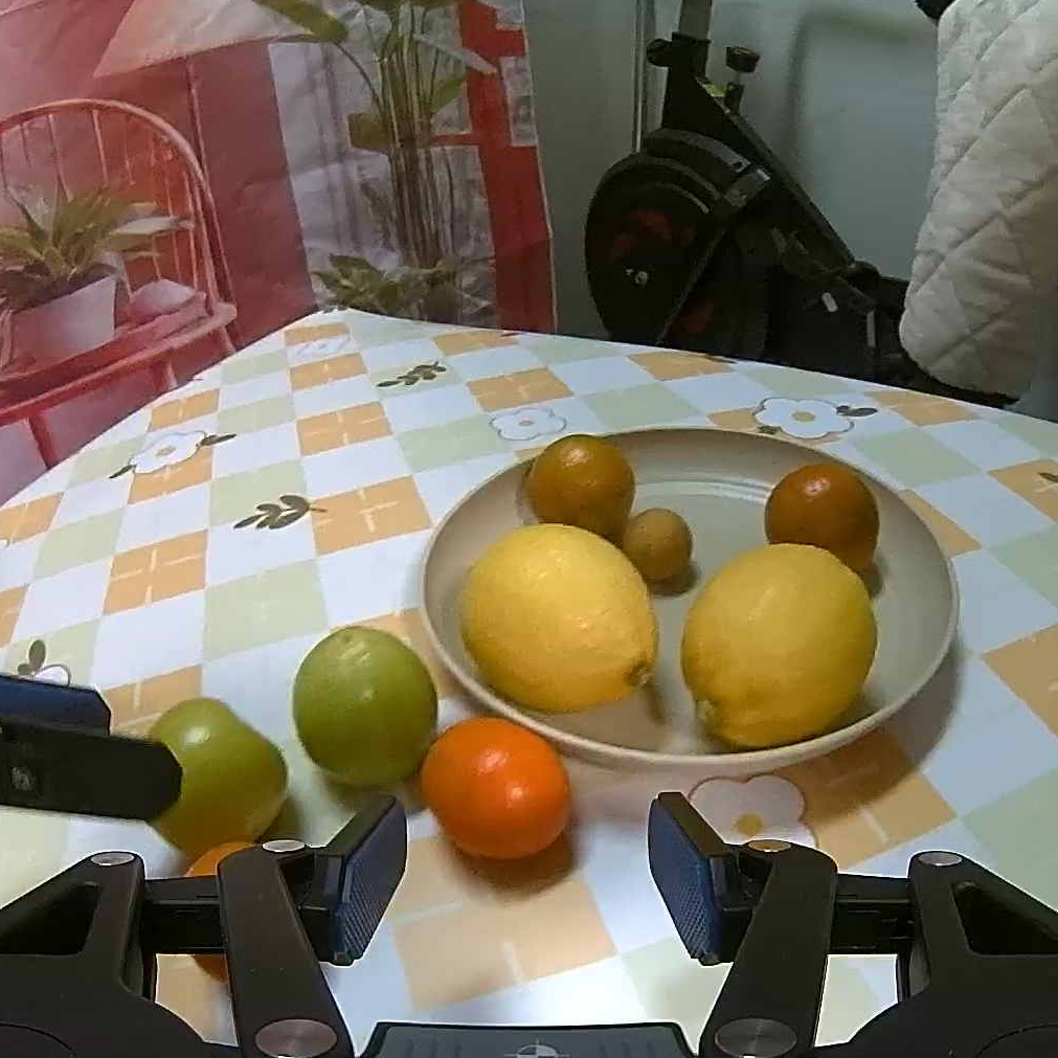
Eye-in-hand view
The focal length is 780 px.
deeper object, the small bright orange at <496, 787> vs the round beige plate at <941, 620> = the round beige plate
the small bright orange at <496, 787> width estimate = 4 cm
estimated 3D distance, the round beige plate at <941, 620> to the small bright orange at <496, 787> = 16 cm
